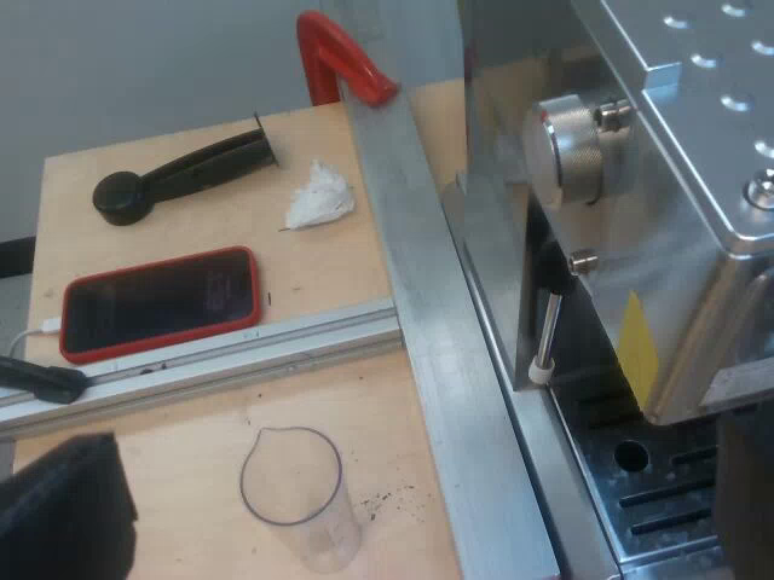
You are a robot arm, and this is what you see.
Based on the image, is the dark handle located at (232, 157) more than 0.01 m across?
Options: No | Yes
Yes
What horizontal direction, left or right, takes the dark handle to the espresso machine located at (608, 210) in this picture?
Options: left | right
right
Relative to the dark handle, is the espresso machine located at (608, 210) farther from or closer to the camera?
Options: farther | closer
closer
